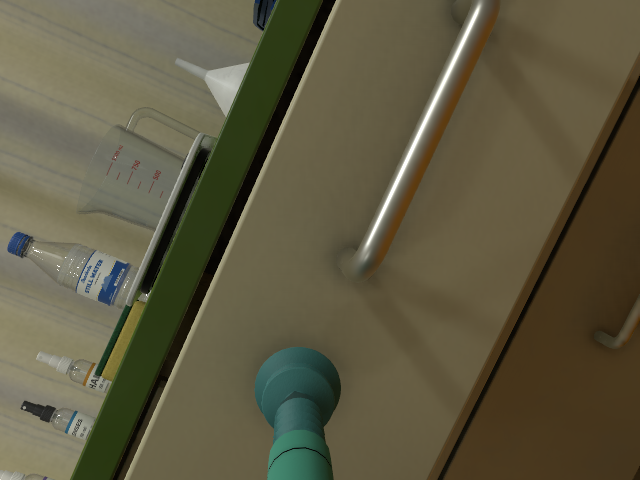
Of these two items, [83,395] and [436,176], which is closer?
[436,176]

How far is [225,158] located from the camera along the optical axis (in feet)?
1.603

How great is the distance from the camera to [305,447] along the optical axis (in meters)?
0.158

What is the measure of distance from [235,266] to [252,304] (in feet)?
0.058

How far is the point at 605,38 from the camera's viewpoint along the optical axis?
0.243 metres

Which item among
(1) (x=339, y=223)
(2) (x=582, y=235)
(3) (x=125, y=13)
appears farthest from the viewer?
(3) (x=125, y=13)

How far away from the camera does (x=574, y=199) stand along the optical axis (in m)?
0.538

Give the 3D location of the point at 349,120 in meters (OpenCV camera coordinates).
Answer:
(0.012, -0.048, 0.237)

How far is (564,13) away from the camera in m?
0.240

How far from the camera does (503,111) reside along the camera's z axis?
243mm

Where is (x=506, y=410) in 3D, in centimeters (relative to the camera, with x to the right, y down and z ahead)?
(17.9, 16.3, 56.3)

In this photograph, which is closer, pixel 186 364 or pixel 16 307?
pixel 186 364

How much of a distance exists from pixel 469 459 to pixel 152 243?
361mm

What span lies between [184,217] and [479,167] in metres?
0.306

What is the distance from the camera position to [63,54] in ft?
2.987

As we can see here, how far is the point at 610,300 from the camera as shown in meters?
0.557

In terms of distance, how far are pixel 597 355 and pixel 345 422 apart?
15.79 inches

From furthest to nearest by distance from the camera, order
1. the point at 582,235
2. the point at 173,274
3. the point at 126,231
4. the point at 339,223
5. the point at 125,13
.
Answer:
the point at 126,231, the point at 125,13, the point at 582,235, the point at 173,274, the point at 339,223

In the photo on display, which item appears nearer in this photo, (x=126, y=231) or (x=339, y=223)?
(x=339, y=223)

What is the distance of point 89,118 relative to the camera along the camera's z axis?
897mm

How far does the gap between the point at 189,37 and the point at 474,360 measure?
780mm

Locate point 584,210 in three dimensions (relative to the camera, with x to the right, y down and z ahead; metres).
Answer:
(0.243, -0.027, 0.540)

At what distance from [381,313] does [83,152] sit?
80.5 cm
